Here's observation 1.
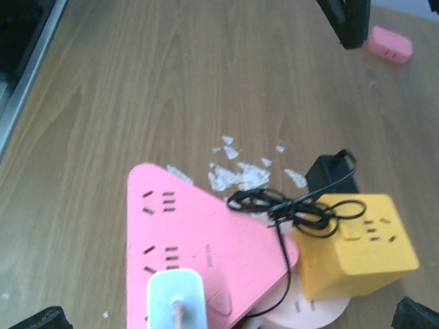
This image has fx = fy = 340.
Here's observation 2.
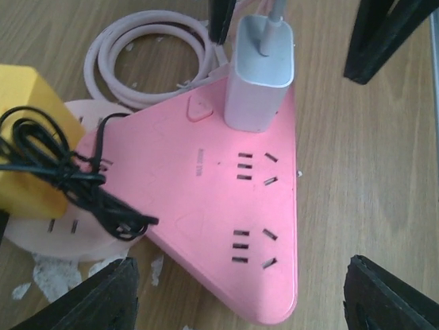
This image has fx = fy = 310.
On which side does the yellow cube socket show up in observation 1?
right
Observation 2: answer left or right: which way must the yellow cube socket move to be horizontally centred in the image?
right
